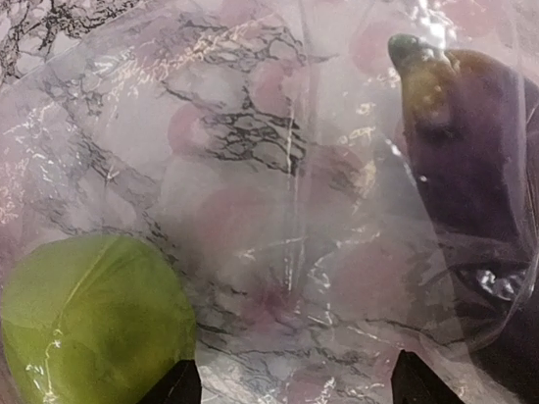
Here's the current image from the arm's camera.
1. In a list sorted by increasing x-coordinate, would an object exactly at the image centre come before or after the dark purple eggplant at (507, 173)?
before
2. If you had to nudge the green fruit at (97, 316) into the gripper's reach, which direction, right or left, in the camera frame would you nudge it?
right
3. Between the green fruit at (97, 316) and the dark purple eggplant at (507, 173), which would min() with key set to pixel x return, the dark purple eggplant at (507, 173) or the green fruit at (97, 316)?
the green fruit
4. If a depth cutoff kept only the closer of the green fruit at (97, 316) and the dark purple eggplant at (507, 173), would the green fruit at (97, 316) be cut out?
no
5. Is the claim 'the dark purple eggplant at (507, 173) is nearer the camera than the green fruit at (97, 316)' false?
yes
